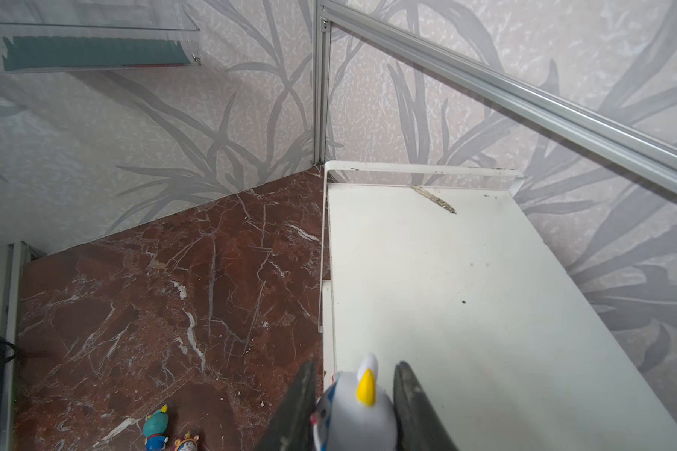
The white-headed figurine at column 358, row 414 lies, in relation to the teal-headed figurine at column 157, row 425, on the right side of it in the image.
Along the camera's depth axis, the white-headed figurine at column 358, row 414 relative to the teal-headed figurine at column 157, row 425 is closer.
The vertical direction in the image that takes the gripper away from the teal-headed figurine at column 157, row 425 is up.
